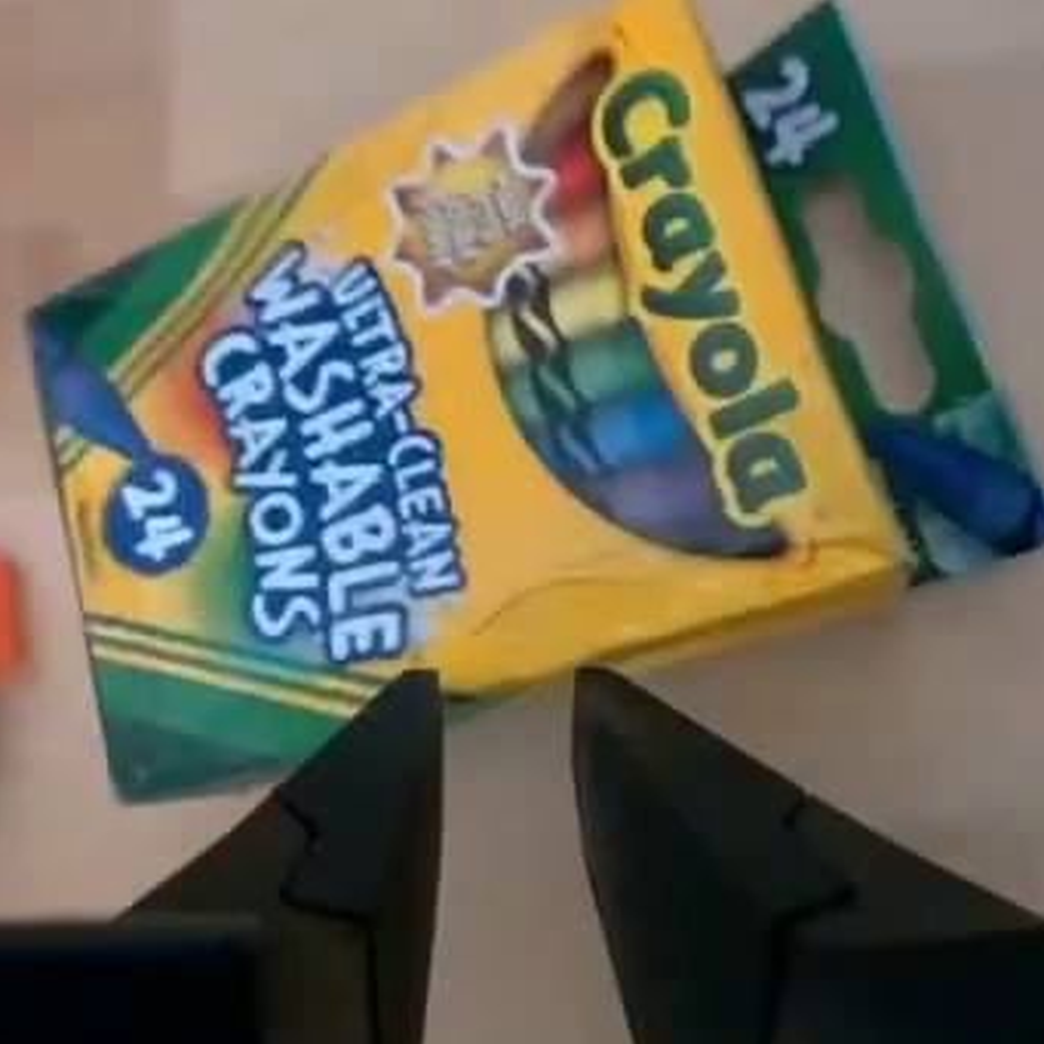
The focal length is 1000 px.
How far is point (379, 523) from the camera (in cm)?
11.7
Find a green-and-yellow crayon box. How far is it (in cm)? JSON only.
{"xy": [459, 397], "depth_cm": 11.5}
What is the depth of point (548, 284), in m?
0.111
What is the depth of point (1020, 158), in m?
0.118
